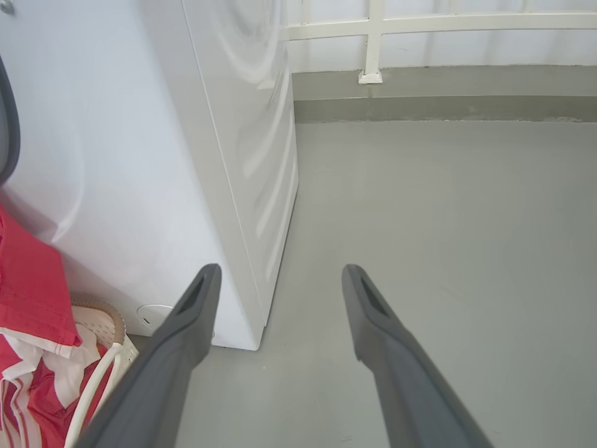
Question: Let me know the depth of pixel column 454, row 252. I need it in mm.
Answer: It's 526 mm away.

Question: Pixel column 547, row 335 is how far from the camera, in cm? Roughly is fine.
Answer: 41 cm.

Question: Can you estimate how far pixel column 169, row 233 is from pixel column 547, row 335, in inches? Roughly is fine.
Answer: Roughly 19 in.

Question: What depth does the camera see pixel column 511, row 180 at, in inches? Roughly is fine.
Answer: Roughly 26 in from the viewpoint.

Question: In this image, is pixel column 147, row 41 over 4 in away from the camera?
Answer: Yep

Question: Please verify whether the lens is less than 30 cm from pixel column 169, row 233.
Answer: Yep

